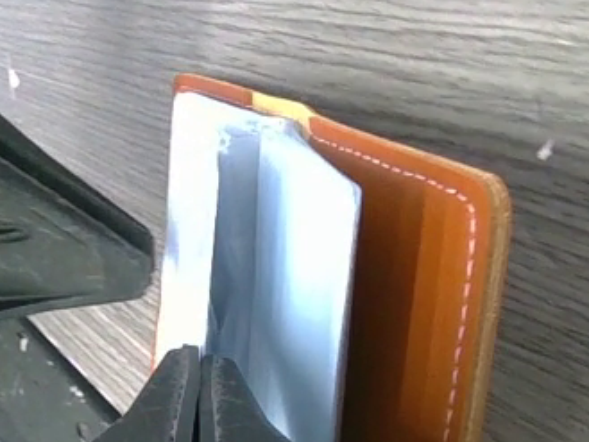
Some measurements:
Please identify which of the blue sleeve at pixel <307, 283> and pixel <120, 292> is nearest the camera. The blue sleeve at pixel <307, 283>
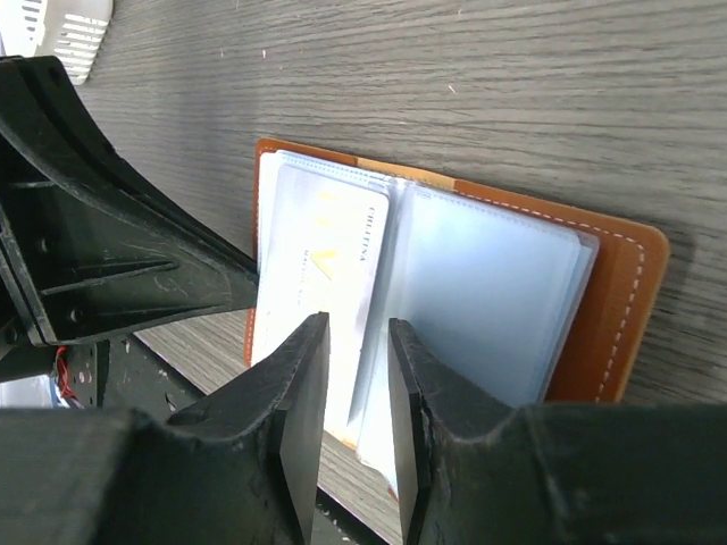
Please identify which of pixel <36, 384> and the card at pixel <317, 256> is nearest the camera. The card at pixel <317, 256>
